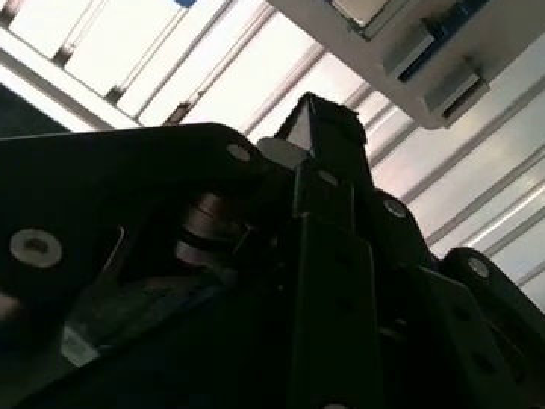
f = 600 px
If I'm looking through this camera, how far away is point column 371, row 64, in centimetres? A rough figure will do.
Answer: About 36cm.
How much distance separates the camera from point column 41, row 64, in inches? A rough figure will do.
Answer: About 15in.
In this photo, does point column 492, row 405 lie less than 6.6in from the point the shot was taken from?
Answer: Yes.
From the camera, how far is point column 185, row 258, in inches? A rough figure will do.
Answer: About 5in.
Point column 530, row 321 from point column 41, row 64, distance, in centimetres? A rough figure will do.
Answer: About 35cm.
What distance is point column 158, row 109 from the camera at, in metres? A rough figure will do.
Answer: About 0.40m.
